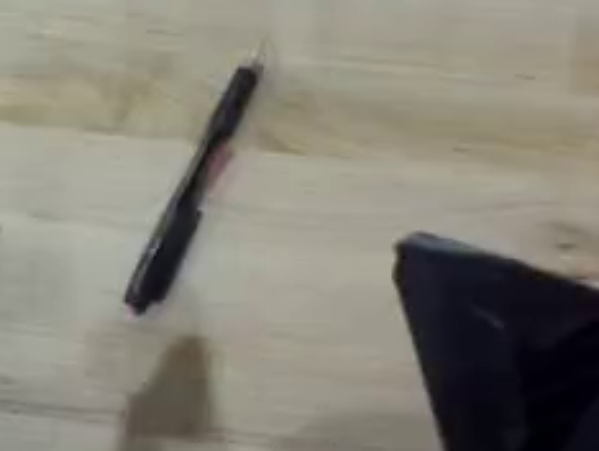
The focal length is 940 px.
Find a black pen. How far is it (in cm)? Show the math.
Position in the image: (175, 229)
Endpoints: (138, 310), (251, 58)
Size in the image = sqrt((251 - 138)^2 + (310 - 58)^2) = 276 px
Physical size: about 13.3 cm
Depth = focal length * physical size / size in the image = 940 * 13.3 / 276 = 45.3 cm
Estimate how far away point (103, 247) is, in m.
0.442
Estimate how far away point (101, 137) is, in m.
0.457
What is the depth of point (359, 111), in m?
0.452
